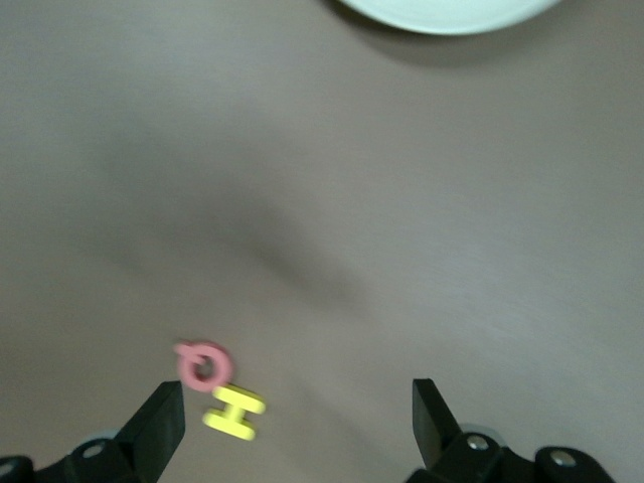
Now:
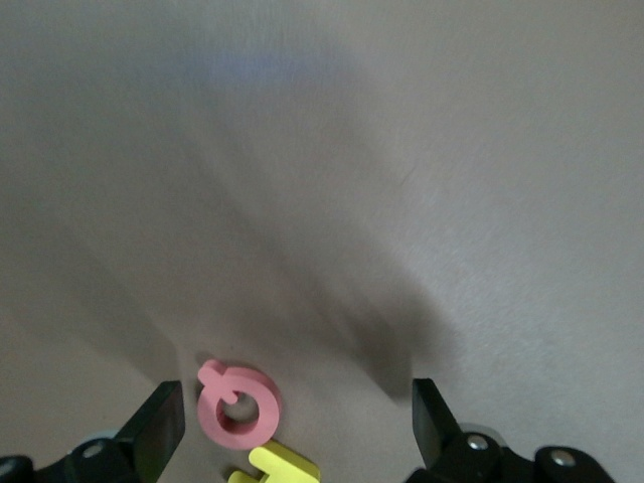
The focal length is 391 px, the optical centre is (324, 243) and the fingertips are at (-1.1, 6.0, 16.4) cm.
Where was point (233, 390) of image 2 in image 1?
[200, 355]
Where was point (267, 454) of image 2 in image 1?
[228, 392]
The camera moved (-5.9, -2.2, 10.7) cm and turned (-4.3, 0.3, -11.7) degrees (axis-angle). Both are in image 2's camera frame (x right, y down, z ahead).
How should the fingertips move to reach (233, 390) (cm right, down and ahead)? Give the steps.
In image 1: (200, 355)
Lens distortion: small
Without the rotation = (200, 355) rotated by (4.3, -0.3, 11.7) degrees = (183, 297)
Disparity in y = 297 − 390 = -93 px
Pixels from centre = 297 − 243 = 54 px
Depth = (focal length × move down − pixels from centre × move ahead) / disparity = (391 × (-2.2) − 54 × 10.7) / (-93) = (-860.2 − 577.8) / (-93) = -1438 / (-93) = 15.5 cm
Right of the camera = (x − centre x) × depth / focal length = (233 − 324) × 15.5 / 391 = -3.6 cm
Down from the camera = (y − centre y) × depth / focal length = (390 − 243) × 15.5 / 391 = 5.8 cm
Offset = (right, down, depth) − fingertips = (-3.6, 5.8, 15.5) − (-1.1, 6.0, 16.4) = (-2.5, -0.2, -0.9) cm
Between the fingers? maybe
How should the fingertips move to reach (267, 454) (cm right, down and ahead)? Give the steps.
In image 1: (228, 392)
Lens distortion: small
Without the rotation = (228, 392) rotated by (4.3, -0.3, 11.7) degrees = (203, 338)
Disparity in y = 338 − 454 = -116 px
Pixels from centre = 338 − 243 = 95 px
Depth = (focal length × move down − pixels from centre × move ahead) / disparity = (391 × (-2.2) − 95 × 10.7) / (-116) = (-860.2 − 1016.5) / (-116) = -1876.7 / (-116) = 16.2 cm
Right of the camera = (x − centre x) × depth / focal length = (267 − 324) × 16.2 / 391 = -2.4 cm
Down from the camera = (y − centre y) × depth / focal length = (454 − 243) × 16.2 / 391 = 8.7 cm
Offset = (right, down, depth) − fingertips = (-2.4, 8.7, 16.2) − (-1.1, 6.0, 16.4) = (-1.3, 2.7, -0.2) cm
Between the fingers? no
